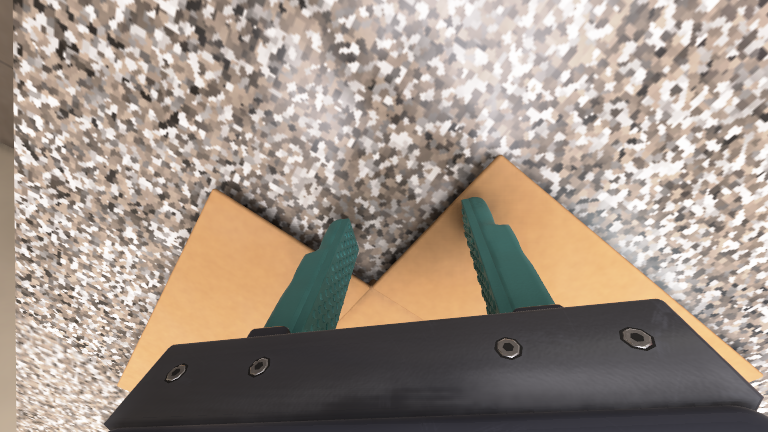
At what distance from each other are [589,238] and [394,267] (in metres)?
0.10

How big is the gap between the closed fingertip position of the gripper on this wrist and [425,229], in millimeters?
17

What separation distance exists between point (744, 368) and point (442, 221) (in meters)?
0.21

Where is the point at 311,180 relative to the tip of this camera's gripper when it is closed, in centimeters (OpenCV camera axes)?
(-5.0, -2.4, 0.5)

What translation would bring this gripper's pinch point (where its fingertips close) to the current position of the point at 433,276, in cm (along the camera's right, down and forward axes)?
(1.6, 2.8, 1.3)

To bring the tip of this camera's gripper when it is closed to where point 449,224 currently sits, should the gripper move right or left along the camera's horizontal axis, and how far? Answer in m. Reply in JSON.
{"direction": "right", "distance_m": 0.021}

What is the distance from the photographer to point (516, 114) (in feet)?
0.44

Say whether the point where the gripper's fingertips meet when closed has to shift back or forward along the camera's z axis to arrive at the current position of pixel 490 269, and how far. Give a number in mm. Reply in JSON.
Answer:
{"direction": "back", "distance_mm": 59}

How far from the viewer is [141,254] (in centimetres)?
19.0

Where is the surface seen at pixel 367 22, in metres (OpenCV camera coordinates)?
(-0.007, -0.079, 0.122)

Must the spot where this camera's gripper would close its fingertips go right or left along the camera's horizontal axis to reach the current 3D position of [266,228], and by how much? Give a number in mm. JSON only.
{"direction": "left", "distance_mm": 75}

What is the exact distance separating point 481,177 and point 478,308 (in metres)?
0.08

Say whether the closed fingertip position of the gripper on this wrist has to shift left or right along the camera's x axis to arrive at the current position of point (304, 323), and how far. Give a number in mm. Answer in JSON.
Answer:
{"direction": "left", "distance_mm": 36}

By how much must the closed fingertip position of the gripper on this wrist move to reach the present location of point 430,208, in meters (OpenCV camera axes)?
(0.013, -0.009, 0.006)

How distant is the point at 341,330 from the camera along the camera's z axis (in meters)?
0.07

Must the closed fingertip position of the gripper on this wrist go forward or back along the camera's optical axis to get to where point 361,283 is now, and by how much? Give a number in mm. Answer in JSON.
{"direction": "forward", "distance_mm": 20}

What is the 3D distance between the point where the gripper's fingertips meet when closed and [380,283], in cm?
4.1

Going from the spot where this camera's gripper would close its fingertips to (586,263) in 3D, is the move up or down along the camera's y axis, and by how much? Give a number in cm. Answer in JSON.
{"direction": "down", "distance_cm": 1.9}

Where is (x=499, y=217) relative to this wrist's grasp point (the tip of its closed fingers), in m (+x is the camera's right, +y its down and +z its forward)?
(0.045, -0.004, -0.007)

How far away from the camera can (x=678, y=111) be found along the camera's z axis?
0.13 m
